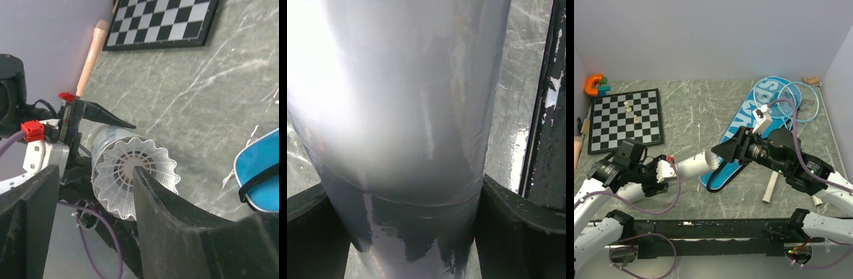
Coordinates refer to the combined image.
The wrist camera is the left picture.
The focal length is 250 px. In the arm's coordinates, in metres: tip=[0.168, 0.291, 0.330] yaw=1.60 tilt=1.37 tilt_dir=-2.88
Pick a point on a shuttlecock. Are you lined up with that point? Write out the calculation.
Shuttlecock: pixel (113, 174)
Where the gripper would land if lowered vertically: (274, 210)
Error right in the image ≈ -0.028 m
Error up in the image ≈ 0.009 m
Image right, in the arm's axes = (cos(yaw), sin(yaw)) = (cos(1.60), sin(1.60)) = (-0.029, 1.000)
Image up, in the arm's axes = (-sin(yaw), cos(yaw)) = (-1.000, -0.029)
Move = error right × image right + error up × image up = -0.028 × (-0.029, 1.000) + 0.009 × (-1.000, -0.029) = (-0.008, -0.028) m
Target = tip + move = (0.168, 0.291) + (-0.008, -0.028) = (0.160, 0.263) m
Length of the move = √((-0.008)² + (-0.028)²) = 0.029 m
Lined up (within 0.02 m)? 0.029 ≥ 0.02, so no
